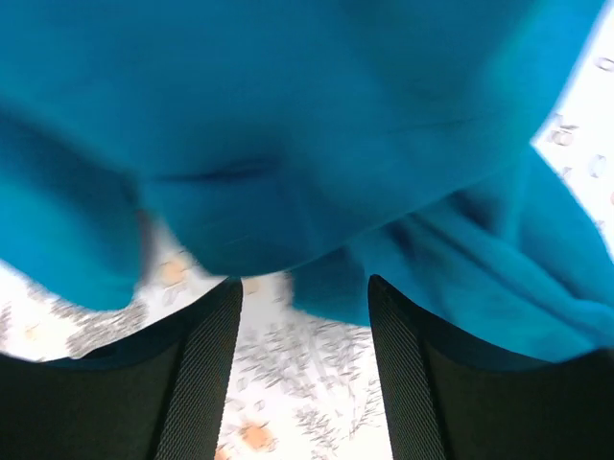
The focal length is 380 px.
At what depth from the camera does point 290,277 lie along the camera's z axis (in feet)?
0.583

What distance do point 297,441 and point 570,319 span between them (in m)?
0.144

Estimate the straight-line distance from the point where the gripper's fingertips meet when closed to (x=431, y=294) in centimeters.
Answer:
5.3

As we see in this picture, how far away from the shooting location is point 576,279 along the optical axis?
143mm

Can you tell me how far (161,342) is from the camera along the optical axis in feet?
0.267

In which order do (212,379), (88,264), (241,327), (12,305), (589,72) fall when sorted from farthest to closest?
1. (12,305)
2. (241,327)
3. (88,264)
4. (589,72)
5. (212,379)

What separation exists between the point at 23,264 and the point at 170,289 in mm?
64

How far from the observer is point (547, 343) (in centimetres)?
15.0

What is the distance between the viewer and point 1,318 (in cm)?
21.5

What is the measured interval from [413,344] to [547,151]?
0.363 ft

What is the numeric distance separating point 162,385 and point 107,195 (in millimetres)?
114

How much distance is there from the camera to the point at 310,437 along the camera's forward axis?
0.199 metres

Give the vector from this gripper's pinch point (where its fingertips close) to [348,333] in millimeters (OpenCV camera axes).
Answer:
(21, 29, 32)

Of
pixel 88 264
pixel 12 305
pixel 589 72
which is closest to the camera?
pixel 589 72

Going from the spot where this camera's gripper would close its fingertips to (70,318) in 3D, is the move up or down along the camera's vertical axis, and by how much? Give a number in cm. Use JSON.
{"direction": "down", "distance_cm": 2.8}

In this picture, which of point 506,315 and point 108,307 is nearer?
point 506,315

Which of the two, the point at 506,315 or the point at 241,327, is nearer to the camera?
the point at 506,315

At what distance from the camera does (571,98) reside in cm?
14.2

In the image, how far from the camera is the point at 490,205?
0.136m

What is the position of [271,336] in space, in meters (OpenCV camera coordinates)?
(-0.018, 0.051, 0.188)

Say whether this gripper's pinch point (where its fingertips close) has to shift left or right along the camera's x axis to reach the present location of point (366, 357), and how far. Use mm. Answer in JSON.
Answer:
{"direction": "right", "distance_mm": 30}

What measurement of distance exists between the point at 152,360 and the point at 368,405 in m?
0.148

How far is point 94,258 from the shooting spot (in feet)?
0.523

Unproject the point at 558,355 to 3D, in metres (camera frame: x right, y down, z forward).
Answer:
(0.103, 0.050, 0.153)

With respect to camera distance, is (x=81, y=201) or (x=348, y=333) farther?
(x=348, y=333)

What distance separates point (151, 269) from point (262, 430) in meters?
0.105

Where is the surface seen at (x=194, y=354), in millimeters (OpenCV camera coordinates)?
(-27, 28, 89)
